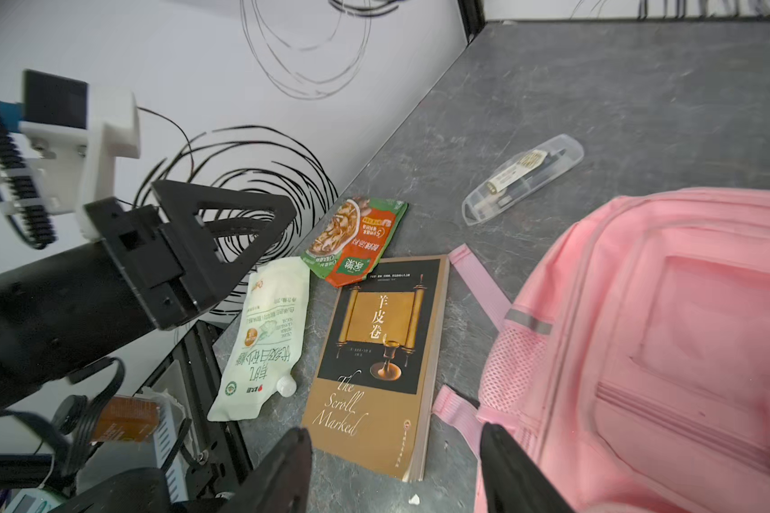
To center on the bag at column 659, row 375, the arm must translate right.
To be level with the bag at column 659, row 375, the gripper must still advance 7.4 cm.
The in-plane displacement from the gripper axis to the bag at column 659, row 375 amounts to 16.5 cm to the right and 5.1 cm down.
